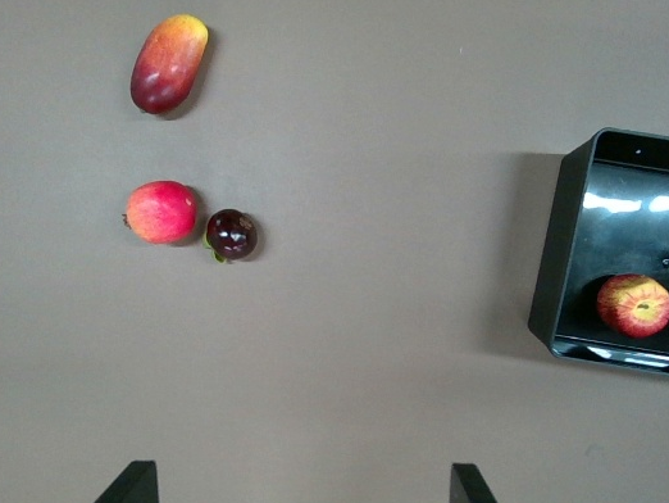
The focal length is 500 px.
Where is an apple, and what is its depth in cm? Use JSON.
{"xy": [633, 304], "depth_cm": 54.5}
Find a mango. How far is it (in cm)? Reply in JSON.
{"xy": [169, 58], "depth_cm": 55.4}
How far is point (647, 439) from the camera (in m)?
0.636
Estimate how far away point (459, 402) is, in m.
0.642
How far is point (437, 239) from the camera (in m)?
0.617
